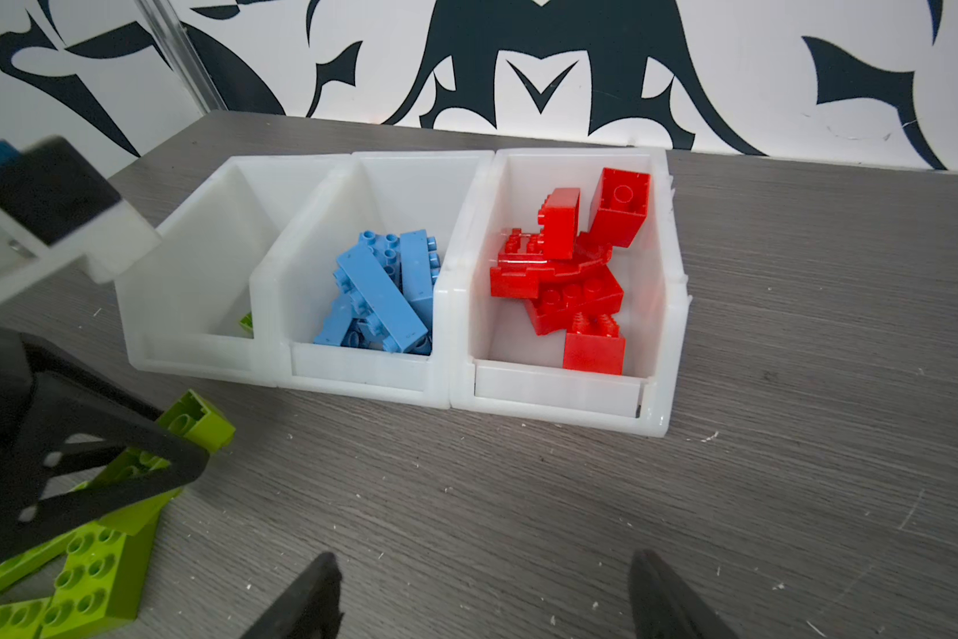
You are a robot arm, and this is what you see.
Query: To push the lime green brick at (99, 581) toward the studs-up brick at (594, 341), which side of the lime green brick at (99, 581) does my hand go on, right or left, from the camera's view?
Result: left
Query: Passing an item from the spot of the studs-up brick at (594, 341) to the spot of the lime green brick at (99, 581), which image direction does it move: left or right?
Result: left
